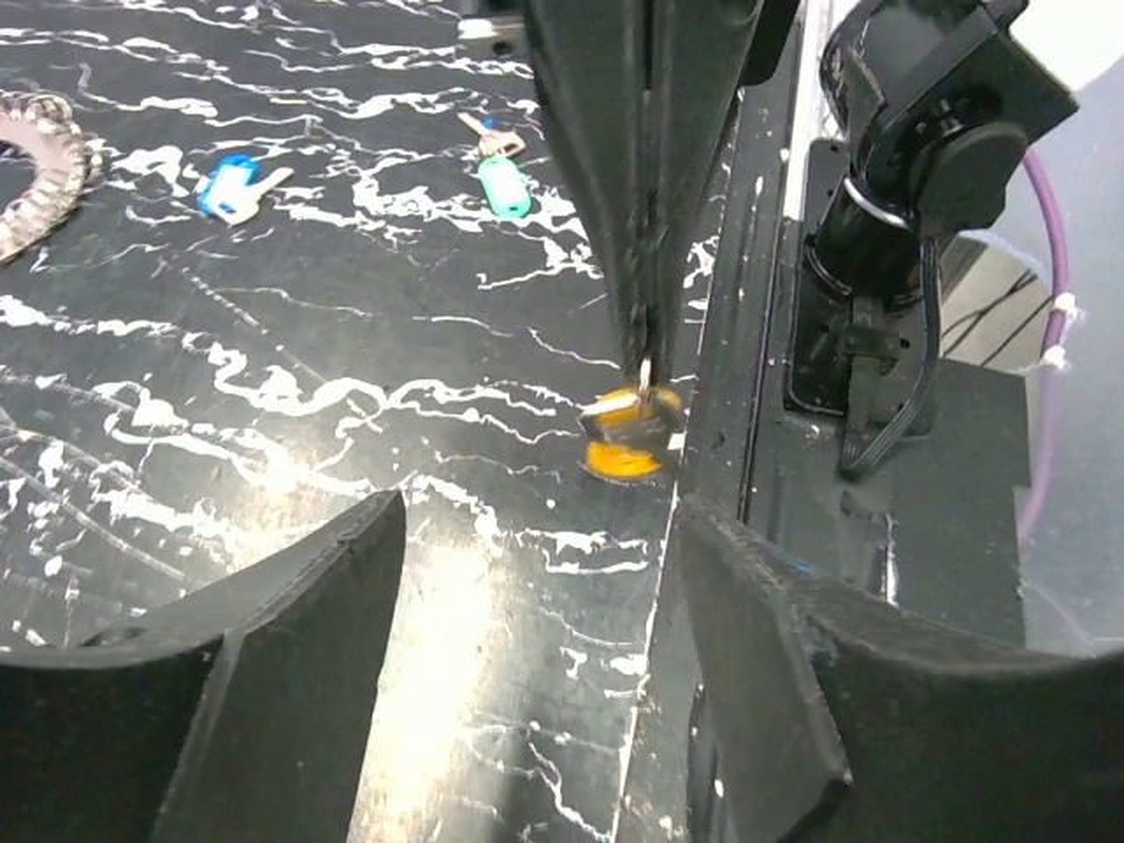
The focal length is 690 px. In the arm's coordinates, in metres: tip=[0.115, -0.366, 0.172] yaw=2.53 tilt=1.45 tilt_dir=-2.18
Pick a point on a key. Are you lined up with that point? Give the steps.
Key: pixel (504, 144)
Going straight down, the gripper lands at: (541, 675)
Gap right in the picture ~ -0.025 m
Gap up in the picture ~ 0.313 m
Picture right, in the arm's axes = (cos(yaw), sin(yaw)) = (cos(2.53), sin(2.53)) = (-0.819, 0.574)
Picture up, in the arm's axes = (-sin(yaw), cos(yaw)) = (-0.574, -0.819)
Move = gap right * picture right + gap up * picture up = -0.025 * (-0.819, 0.574) + 0.313 * (-0.574, -0.819) = (-0.159, -0.271) m
New position = tip + move = (0.115, -0.366) + (-0.159, -0.271) = (-0.044, -0.637) m
Length of the move = sqrt((-0.159)**2 + (-0.271)**2) = 0.314 m
Lined up (within 0.02 m)? 0.314 >= 0.02, so no
